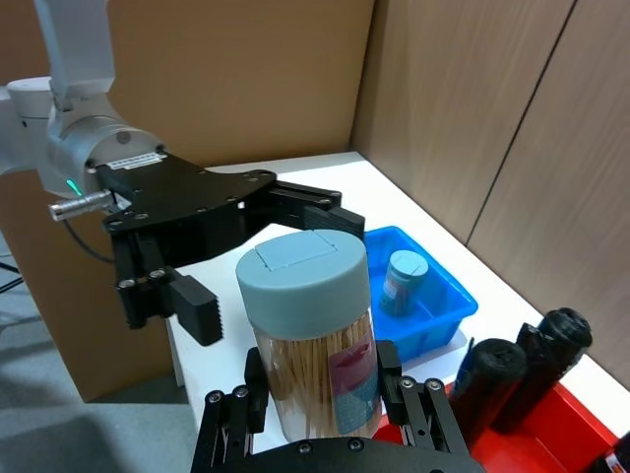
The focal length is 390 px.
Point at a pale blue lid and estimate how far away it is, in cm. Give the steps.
Pixel: (302, 280)
Edges: (241, 294), (367, 276)
Size in the image = sqrt((367 - 241)^2 + (294 - 276)^2) = 127 px
Physical size ≈ 4.4 cm
Distance = focal length * physical size / size in the image = 390 * 4.4 / 127 = 13.5 cm
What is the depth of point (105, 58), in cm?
22.7
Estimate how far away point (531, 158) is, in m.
0.537
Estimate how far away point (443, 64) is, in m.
0.638
